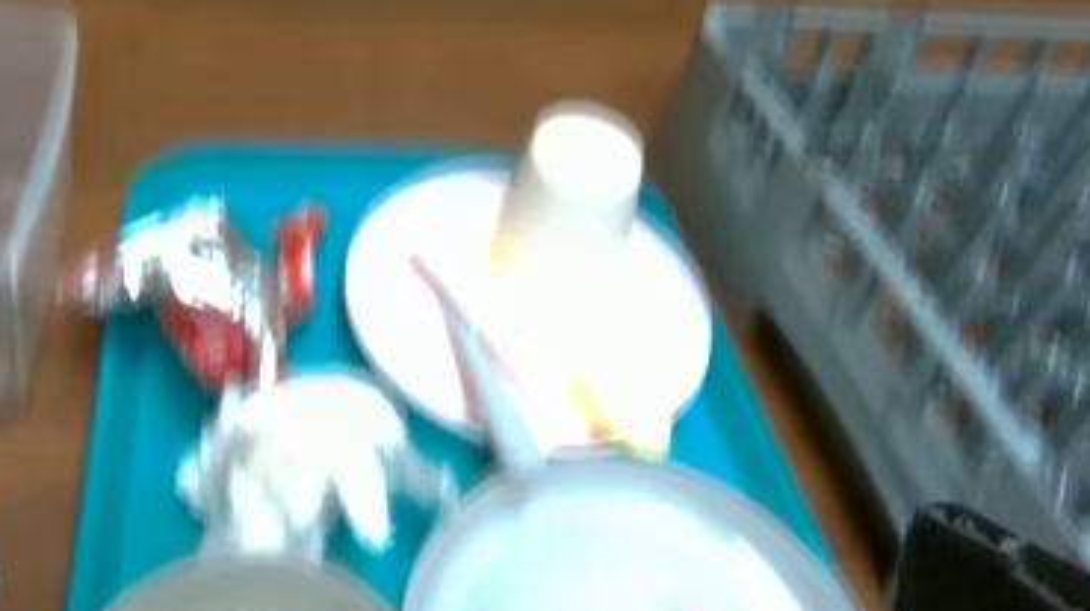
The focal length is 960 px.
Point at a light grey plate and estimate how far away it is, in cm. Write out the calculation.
Position in the image: (592, 550)
Opposite edges: (409, 593), (843, 593)
Size in pixels = 843 - 409 = 434 px
Physical size: about 17.6 cm
Distance = focal length * physical size / size in pixels = 960 * 17.6 / 434 = 38.9 cm
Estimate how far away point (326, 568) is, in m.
0.333
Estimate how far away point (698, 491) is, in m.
0.414
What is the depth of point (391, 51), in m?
0.680
